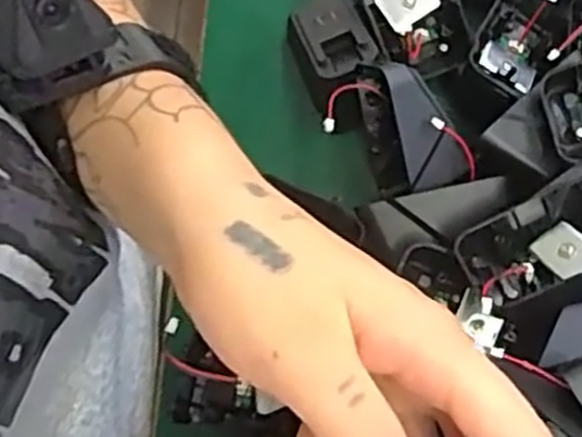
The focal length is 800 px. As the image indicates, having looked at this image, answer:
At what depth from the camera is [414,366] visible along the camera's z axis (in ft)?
0.734

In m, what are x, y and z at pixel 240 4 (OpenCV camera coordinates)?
(-0.023, -0.112, 0.432)

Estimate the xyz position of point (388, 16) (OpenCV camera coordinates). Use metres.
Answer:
(0.049, -0.101, 0.397)

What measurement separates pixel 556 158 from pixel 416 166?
6.2 centimetres

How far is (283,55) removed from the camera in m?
0.422

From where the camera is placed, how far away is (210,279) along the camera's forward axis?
0.230 metres

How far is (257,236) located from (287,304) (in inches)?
0.91

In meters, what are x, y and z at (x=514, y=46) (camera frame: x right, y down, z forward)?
(0.110, -0.086, 0.381)

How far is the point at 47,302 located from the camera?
302mm

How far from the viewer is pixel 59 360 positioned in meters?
0.326

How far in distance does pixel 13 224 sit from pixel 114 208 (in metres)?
0.037

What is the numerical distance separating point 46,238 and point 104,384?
0.087 metres

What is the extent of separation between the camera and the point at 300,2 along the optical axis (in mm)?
428

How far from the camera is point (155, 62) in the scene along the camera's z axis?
31.1 cm

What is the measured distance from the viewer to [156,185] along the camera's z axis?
0.264 m

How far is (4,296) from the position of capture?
0.276 meters
